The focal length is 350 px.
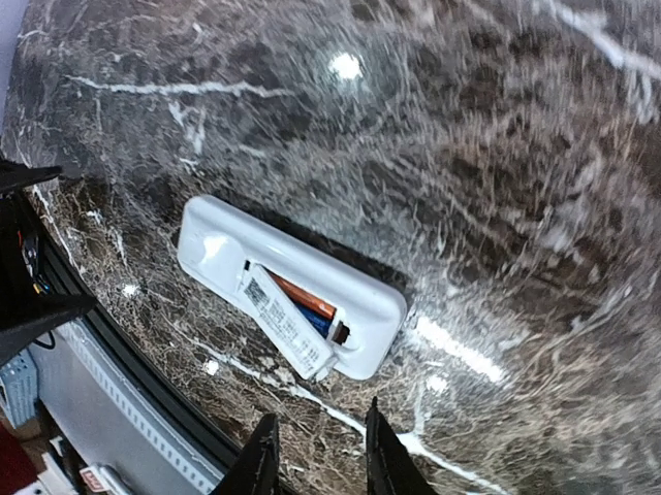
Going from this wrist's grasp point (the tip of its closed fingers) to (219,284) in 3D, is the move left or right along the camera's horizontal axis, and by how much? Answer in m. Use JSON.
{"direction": "left", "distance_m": 0.054}

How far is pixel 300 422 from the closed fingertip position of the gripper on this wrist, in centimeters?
12.8

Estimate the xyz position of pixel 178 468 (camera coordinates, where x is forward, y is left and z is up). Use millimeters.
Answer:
(299, 149, -230)

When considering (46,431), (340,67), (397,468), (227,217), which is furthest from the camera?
(46,431)

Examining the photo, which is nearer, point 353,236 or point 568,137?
point 568,137

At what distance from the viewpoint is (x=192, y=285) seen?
22.3 centimetres

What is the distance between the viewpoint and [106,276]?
0.277 metres

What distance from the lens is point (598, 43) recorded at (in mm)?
96

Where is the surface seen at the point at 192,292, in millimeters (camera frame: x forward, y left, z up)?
(224, 85, -29)

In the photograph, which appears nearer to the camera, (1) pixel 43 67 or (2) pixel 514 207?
(2) pixel 514 207

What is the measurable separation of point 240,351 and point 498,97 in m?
0.201

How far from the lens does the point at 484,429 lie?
0.502ft

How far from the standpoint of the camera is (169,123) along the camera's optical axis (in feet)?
0.669

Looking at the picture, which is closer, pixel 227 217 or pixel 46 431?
pixel 227 217

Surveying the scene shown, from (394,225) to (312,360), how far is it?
70mm

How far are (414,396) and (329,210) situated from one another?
104mm

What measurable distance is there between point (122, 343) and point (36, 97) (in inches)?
12.39

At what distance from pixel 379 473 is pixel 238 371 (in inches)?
6.73

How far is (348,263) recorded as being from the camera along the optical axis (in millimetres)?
169

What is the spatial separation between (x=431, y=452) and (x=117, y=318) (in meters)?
0.278

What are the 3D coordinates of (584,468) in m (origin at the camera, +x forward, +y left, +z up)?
(0.130, -0.144, -0.121)

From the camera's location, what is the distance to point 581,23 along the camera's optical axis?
0.318 ft

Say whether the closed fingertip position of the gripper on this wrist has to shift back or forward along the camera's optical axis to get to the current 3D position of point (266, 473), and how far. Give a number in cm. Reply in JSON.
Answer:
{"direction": "back", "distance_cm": 2.4}

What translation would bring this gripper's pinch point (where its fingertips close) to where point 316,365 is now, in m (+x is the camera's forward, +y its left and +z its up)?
(0.059, 0.002, 0.000)

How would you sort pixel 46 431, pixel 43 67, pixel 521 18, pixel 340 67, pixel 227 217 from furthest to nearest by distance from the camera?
pixel 46 431 → pixel 43 67 → pixel 227 217 → pixel 340 67 → pixel 521 18

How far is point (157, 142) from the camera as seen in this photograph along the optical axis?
0.696 ft

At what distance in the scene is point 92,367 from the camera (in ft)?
1.106
